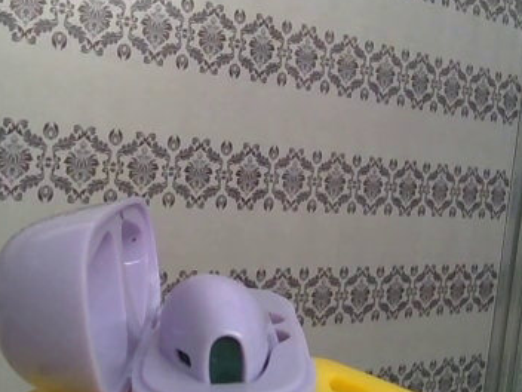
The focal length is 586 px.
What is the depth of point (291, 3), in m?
0.63
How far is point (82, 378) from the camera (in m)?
0.06
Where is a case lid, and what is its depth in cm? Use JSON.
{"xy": [62, 294], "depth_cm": 6.2}
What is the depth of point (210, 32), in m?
0.58
